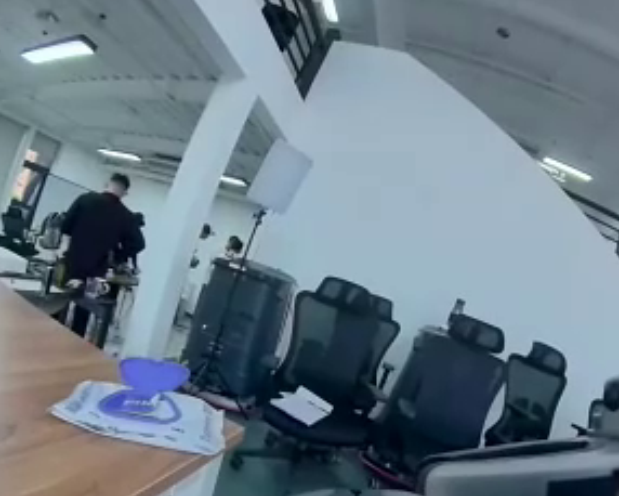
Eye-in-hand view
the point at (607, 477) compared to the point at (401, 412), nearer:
the point at (607, 477)
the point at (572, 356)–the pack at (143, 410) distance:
3.22 meters
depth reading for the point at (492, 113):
6.21 meters
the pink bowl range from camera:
pink bowl not found
